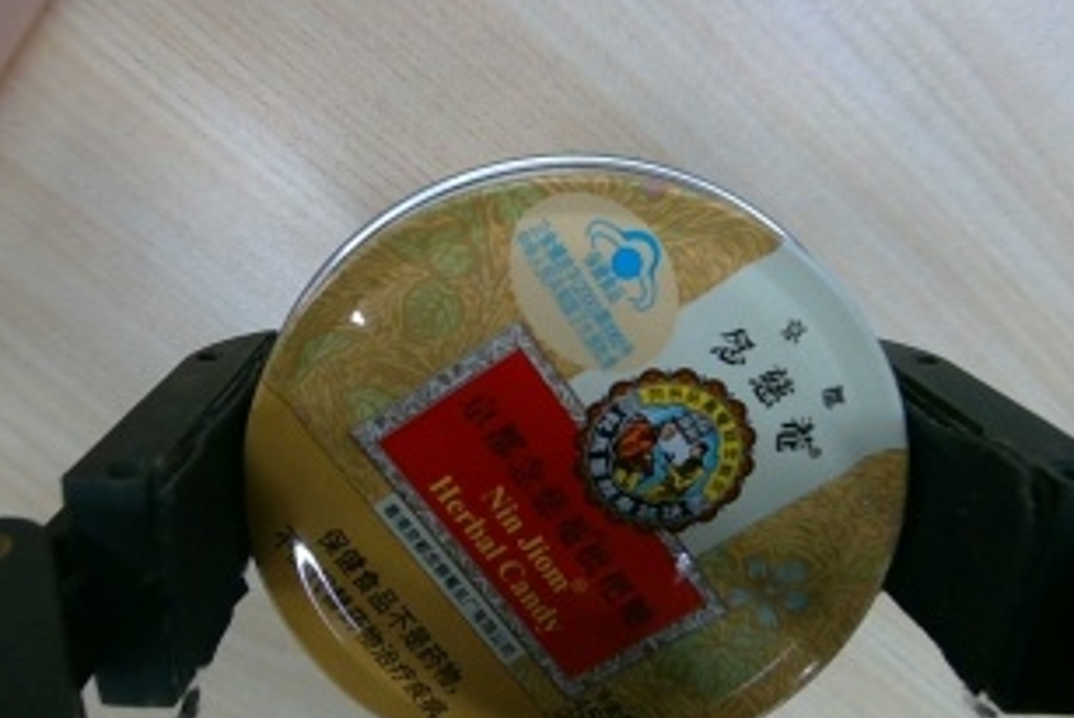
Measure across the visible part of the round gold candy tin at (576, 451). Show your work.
Physical size ≈ 6.0 cm
Edge pixels: (250, 451), (904, 451)
Size in pixels = 904 − 250 = 654 px
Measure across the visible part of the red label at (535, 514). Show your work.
Physical size ≈ 3.0 cm
Edge pixels: (448, 394), (632, 646)
Size in pixels = √((632 − 448)² + (646 − 394)²) = 312 px
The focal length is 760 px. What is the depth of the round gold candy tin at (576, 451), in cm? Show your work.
Distance from the camera = focal length × physical size / size in pixels = 760 × 6.0 / 654 = 7.0 cm
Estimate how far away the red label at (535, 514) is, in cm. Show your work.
Distance from the camera = focal length × physical size / size in pixels = 760 × 3.0 / 312 = 7.3 cm
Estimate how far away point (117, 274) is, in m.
0.152
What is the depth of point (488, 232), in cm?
6.4
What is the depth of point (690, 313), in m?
0.065
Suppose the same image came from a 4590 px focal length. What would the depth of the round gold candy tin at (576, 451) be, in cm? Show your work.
Distance from the camera = focal length × physical size / size in pixels = 4590 × 6.0 / 654 = 42.1 cm
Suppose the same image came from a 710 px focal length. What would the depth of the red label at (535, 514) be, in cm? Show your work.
Distance from the camera = focal length × physical size / size in pixels = 710 × 3.0 / 312 = 6.8 cm
